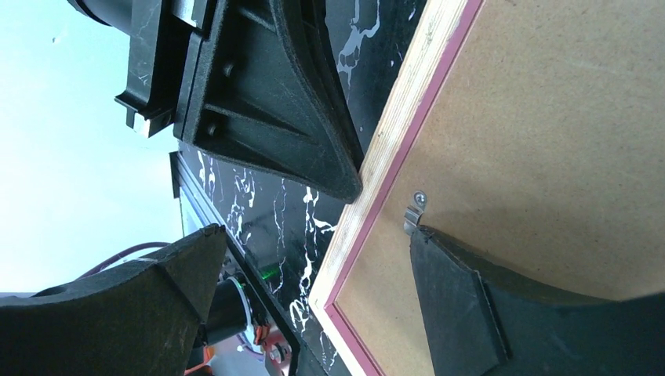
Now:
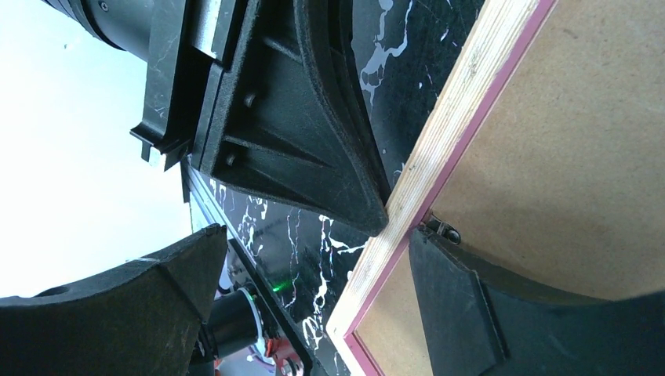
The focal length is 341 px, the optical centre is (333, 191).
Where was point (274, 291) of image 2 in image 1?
[262, 279]
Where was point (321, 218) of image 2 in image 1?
[305, 199]
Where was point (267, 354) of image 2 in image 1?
[256, 341]
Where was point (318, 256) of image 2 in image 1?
[303, 238]
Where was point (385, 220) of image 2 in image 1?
[359, 187]
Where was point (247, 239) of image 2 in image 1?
[236, 228]
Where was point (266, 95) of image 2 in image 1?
[244, 66]
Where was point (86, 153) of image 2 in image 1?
[79, 146]
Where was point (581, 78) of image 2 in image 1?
[520, 41]
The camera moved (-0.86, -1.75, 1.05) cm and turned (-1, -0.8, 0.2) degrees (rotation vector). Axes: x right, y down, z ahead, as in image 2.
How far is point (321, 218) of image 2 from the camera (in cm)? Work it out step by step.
In image 1: (305, 199)
Lens distortion: small
Without the rotation = (305, 199) rotated by (1, 0.8, -0.2) degrees = (310, 193)
Shift in y = 193 - 218 = -25 px
Pixels from centre = 193 - 191 = 2 px
Depth = (focal length * move down - pixels from centre * move ahead) / shift = (341 * (-1.75) - 2 * 1.05) / (-25) = (-596.75 - 2.1) / (-25) = -598.85 / (-25) = 24.0 cm
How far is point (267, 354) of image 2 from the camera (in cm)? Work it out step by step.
In image 1: (256, 341)
Lens distortion: small
Without the rotation = (256, 341) rotated by (1, 0.8, -0.2) degrees = (262, 334)
Shift in y = 334 - 354 = -20 px
Pixels from centre = 334 - 191 = 143 px
Depth = (focal length * move down - pixels from centre * move ahead) / shift = (341 * (-1.75) - 143 * 1.05) / (-20) = (-596.75 - 150.15) / (-20) = -746.9 / (-20) = 37.3 cm
